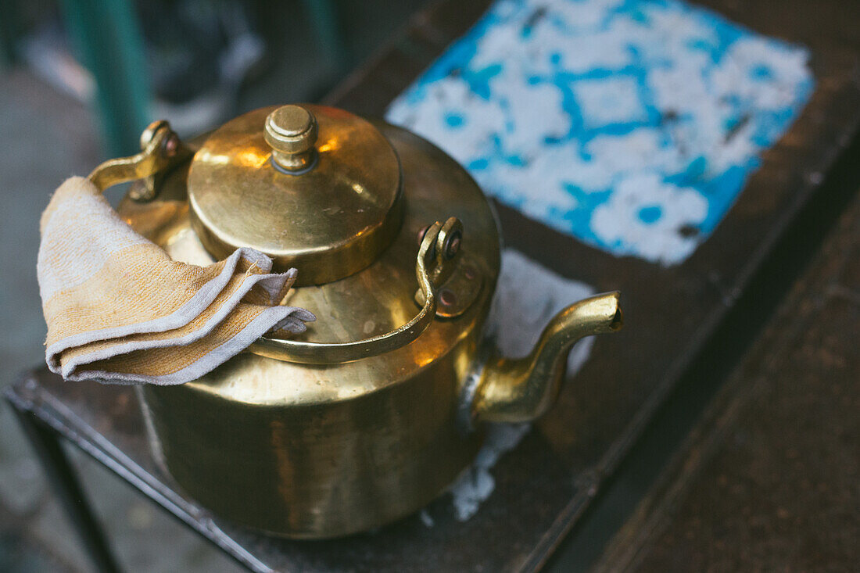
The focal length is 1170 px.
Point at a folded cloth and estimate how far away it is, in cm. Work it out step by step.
Location: (147, 299)
Opposite edges: (36, 267), (302, 330)
Apparent span = sqrt((302 - 36)**2 + (330 - 267)**2) = 273 px
Real span ~ 15.0 cm
Depth = focal length * real span / apparent span = 1170 * 15.0 / 273 = 64.3 cm
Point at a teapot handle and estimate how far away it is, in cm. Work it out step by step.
Location: (277, 348)
Opposite edges: (110, 159), (428, 324)
Apparent span = sqrt((428 - 110)**2 + (324 - 159)**2) = 358 px
Real span ~ 20.5 cm
Depth = focal length * real span / apparent span = 1170 * 20.5 / 358 = 67.0 cm
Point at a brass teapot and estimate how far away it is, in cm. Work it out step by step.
Location: (370, 324)
Opposite edges: (254, 113), (413, 510)
Apparent span = sqrt((413 - 254)**2 + (510 - 113)**2) = 428 px
Real span ~ 25.2 cm
Depth = focal length * real span / apparent span = 1170 * 25.2 / 428 = 68.9 cm
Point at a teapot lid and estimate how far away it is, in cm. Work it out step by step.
Location: (298, 189)
Opposite edges: (189, 177), (403, 203)
Apparent span = sqrt((403 - 189)**2 + (203 - 177)**2) = 216 px
Real span ~ 12.3 cm
Depth = focal length * real span / apparent span = 1170 * 12.3 / 216 = 66.6 cm
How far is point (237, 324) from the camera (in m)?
0.637
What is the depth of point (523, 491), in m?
0.824
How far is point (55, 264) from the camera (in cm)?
67.6
